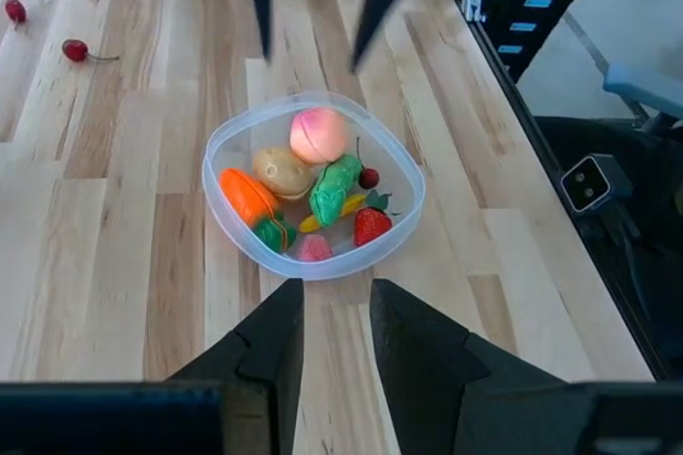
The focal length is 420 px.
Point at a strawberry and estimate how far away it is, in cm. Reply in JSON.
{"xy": [373, 223], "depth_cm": 34.7}
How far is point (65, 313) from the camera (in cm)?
31.0
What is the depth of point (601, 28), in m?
2.430
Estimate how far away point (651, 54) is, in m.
2.336
